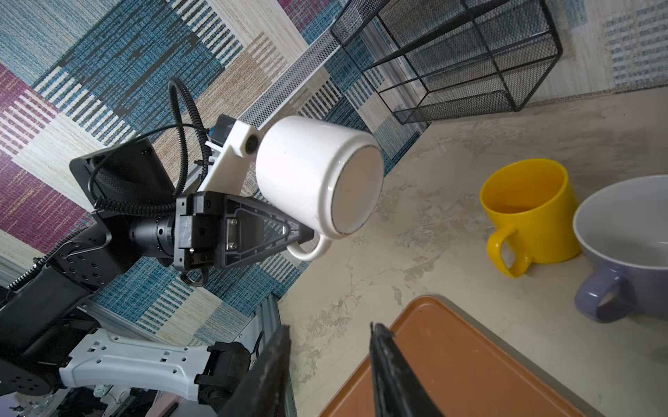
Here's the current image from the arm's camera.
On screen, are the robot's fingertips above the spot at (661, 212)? No.
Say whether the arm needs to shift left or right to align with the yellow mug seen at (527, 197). Right.
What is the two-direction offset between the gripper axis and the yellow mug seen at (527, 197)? 25.6 cm to the right, then 3.9 cm down.
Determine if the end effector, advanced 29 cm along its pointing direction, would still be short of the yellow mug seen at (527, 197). No.
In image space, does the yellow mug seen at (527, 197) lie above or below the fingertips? Above.
